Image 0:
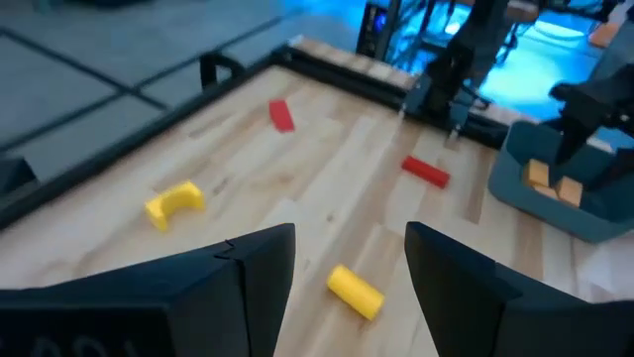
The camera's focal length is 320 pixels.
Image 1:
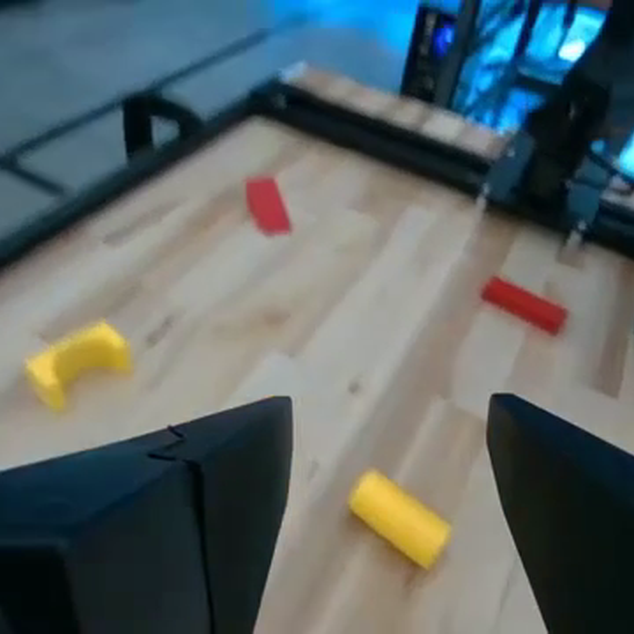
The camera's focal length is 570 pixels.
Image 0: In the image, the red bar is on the right.
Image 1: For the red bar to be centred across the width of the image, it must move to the left.
